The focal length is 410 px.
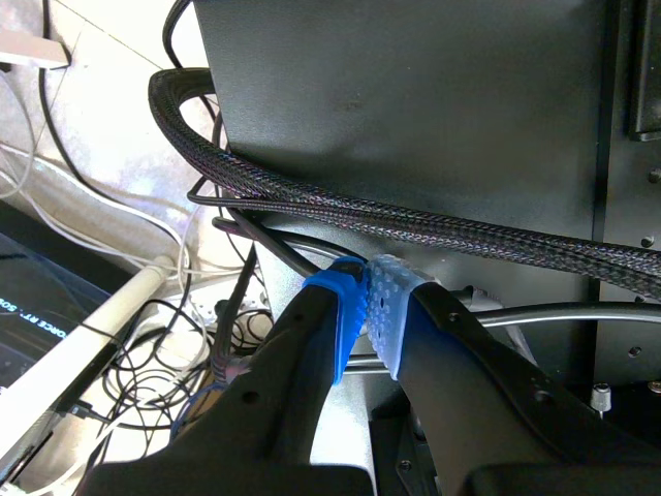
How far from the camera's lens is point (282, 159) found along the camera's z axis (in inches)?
6.51

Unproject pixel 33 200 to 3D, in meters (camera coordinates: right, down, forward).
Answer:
(-0.699, -0.127, 0.934)

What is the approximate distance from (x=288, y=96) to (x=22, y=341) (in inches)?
39.89

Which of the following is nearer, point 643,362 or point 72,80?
point 643,362

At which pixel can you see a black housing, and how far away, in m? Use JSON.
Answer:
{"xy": [414, 93], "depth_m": 0.155}

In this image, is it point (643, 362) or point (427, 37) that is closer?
point (427, 37)

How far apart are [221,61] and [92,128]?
0.892m

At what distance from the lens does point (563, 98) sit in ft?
0.511

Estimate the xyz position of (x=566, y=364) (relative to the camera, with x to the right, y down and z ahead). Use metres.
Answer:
(0.122, 0.057, 0.212)

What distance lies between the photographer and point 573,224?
0.177 meters

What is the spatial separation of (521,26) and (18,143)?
3.555ft

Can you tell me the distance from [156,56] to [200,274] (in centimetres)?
48.8

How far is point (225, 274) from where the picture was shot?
100.4cm

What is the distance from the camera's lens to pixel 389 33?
14.6 centimetres

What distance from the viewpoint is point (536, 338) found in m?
0.205

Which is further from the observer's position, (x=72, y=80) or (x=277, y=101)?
(x=72, y=80)

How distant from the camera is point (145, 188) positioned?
928mm

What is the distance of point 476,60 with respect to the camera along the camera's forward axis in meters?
0.150
